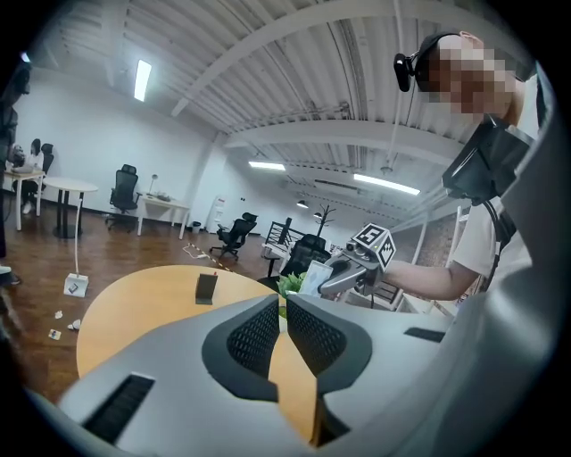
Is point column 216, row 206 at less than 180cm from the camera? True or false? false
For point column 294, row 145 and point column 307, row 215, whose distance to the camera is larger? point column 307, row 215
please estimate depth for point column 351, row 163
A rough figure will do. 302cm
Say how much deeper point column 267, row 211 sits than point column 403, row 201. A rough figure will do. 265cm
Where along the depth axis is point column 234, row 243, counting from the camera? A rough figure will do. 266cm
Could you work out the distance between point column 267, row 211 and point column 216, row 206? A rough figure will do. 239cm
